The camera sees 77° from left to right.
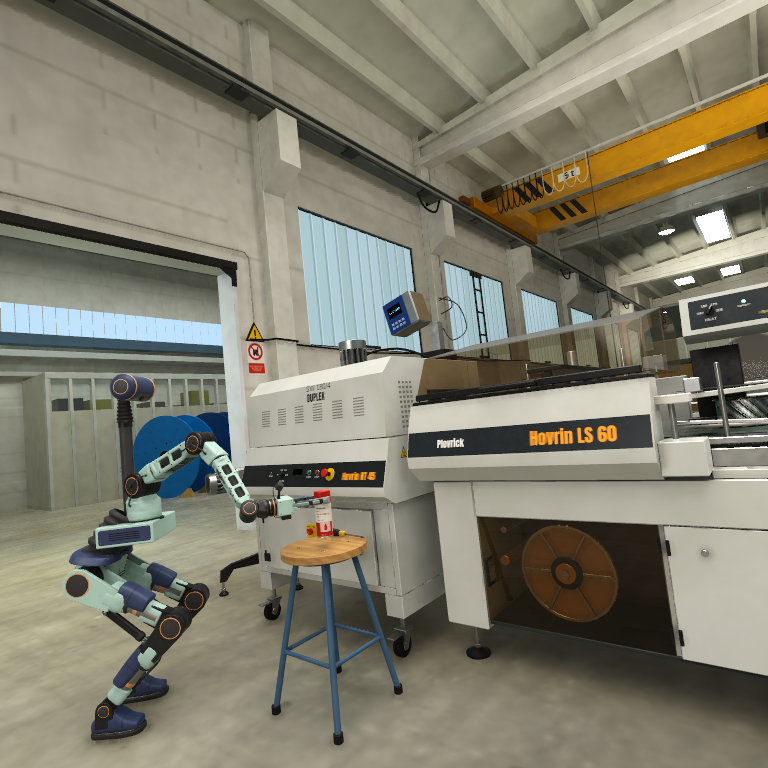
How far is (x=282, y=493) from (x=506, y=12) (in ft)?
24.54

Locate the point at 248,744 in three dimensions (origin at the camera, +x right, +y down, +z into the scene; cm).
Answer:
(-46.9, 124.8, 166.5)

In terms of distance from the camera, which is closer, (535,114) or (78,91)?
(78,91)

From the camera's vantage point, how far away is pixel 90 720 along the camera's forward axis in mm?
1916

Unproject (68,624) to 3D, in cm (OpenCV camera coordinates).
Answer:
(-198.5, 151.3, 302.6)

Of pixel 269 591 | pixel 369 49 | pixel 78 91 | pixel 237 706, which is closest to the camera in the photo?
pixel 237 706

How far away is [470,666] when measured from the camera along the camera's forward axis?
79.71 inches

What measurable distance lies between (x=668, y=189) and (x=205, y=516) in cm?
1081.7

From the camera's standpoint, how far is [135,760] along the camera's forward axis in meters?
1.64

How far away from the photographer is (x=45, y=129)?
14.098 feet

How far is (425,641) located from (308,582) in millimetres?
1302

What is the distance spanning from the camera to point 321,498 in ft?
6.03

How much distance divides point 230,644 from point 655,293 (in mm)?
27425

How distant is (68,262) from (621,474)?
13431mm

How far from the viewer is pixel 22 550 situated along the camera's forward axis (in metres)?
5.65

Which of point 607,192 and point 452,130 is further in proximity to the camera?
point 607,192

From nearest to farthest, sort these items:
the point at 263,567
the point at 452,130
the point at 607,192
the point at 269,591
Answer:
the point at 263,567 → the point at 269,591 → the point at 452,130 → the point at 607,192

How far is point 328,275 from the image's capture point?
6951 mm

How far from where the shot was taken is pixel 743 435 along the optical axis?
155.2 centimetres

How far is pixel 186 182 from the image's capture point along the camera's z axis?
5.32m

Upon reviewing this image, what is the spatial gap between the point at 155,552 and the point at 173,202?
3.65m

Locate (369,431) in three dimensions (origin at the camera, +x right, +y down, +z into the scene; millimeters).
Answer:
(-68, 224, 2266)

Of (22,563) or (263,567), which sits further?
(22,563)
